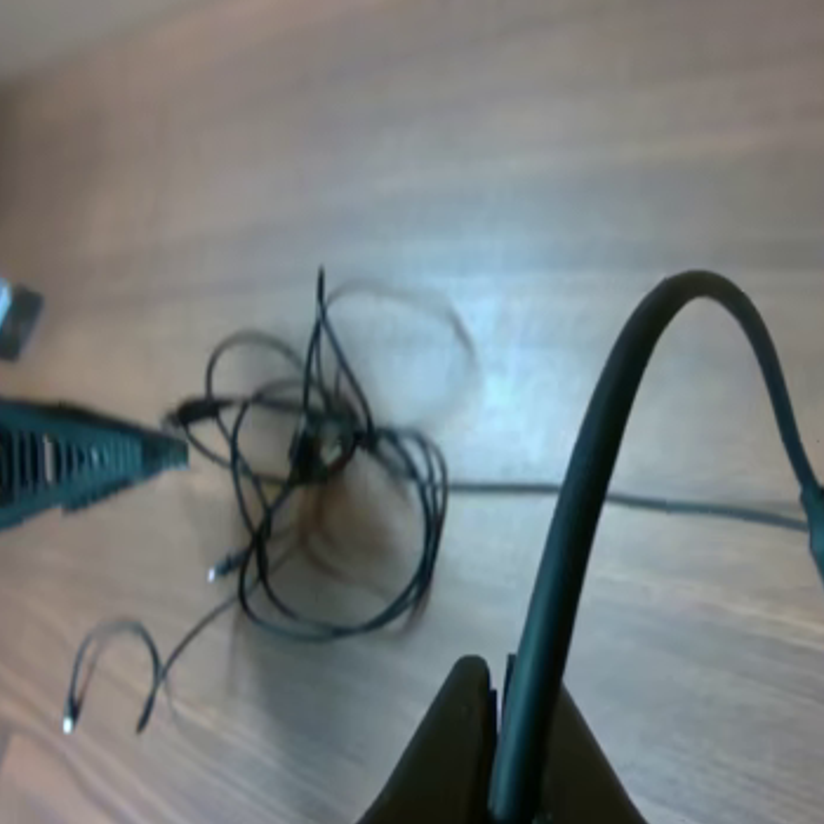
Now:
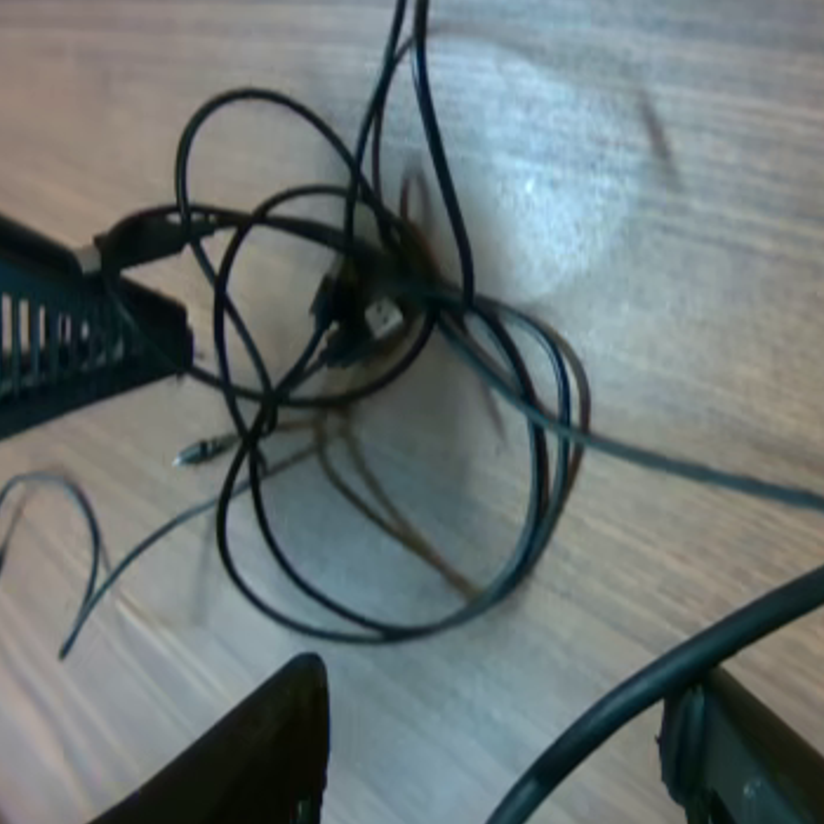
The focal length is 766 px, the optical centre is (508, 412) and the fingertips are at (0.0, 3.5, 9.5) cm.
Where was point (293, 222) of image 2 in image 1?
[273, 402]
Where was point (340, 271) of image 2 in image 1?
[303, 429]
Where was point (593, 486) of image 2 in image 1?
[455, 515]
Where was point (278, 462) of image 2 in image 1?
[276, 561]
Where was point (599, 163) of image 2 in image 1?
[431, 342]
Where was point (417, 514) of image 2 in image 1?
[362, 565]
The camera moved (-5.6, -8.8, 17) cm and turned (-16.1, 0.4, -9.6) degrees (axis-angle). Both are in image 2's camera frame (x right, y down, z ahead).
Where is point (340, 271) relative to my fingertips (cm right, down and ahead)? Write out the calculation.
In image 1: (303, 429)
Lens distortion: small
With the camera's turn undone = (303, 429) rotated by (16.1, -0.4, 9.6) degrees = (307, 173)
Disparity in y = 173 - 271 = -98 px
Pixels from centre = 173 - 412 = -239 px
Depth = (focal length * move down - pixels from centre * move ahead) / disparity = (766 * (-8.8) - (-239) * 17) / (-98) = (-6740.8 - (-4063)) / (-98) = -2677.8 / (-98) = 27.3 cm
Right of the camera = (x - centre x) * depth / focal length = (340 - 508) * 27.3 / 766 = -6.0 cm
Down from the camera = (y - centre y) * depth / focal length = (271 - 412) * 27.3 / 766 = -5.0 cm
From the fingertips = (right, down, depth) - fingertips = (-6.0, -5.0, 27.3) - (0.0, 3.5, 9.5) = (-6.0, -8.5, 17.8) cm
If I closed now, would that point be between the fingertips? no
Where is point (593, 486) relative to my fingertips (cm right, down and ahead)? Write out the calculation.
In image 1: (455, 515)
Lens distortion: small
With the camera's turn undone = (455, 515) rotated by (16.1, -0.4, 9.6) degrees = (451, 288)
Disparity in y = 288 - 486 = -198 px
Pixels from centre = 288 - 412 = -124 px
Depth = (focal length * move down - pixels from centre * move ahead) / disparity = (766 * (-8.8) - (-124) * 17) / (-198) = (-6740.8 - (-2108)) / (-198) = -4632.8 / (-198) = 23.4 cm
Right of the camera = (x - centre x) * depth / focal length = (593 - 508) * 23.4 / 766 = 2.6 cm
Down from the camera = (y - centre y) * depth / focal length = (486 - 412) * 23.4 / 766 = 2.3 cm
From the fingertips = (right, down, depth) - fingertips = (2.6, 2.3, 23.4) - (0.0, 3.5, 9.5) = (2.6, -1.2, 13.9) cm
If I closed now, would that point be between the fingertips? no
